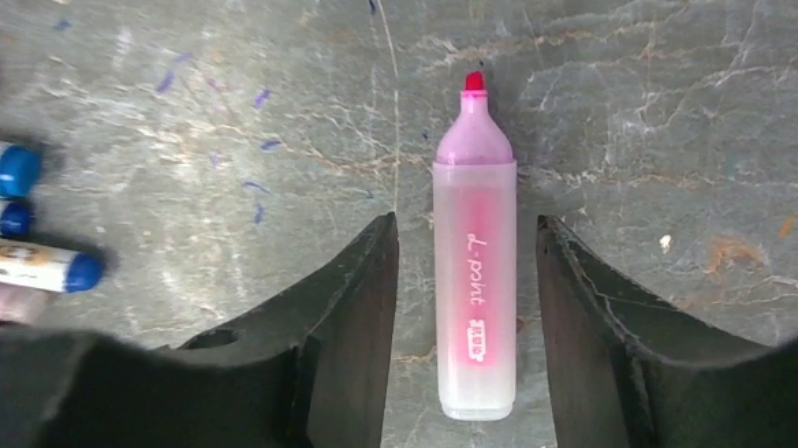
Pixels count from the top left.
Edge to edge, the pink highlighter spans 2.3 cm.
A ruler laid along the pink highlighter would read about 10.2 cm.
From where the picture was taken, the blue cap at (x=19, y=161) is about 16.2 cm away.
The distance between the lens and the pink highlighter is 16.2 cm.
In the real scene, the pink highlighter at (x=474, y=165) and the blue cap at (x=19, y=161) are separated by 12.6 cm, point to point.
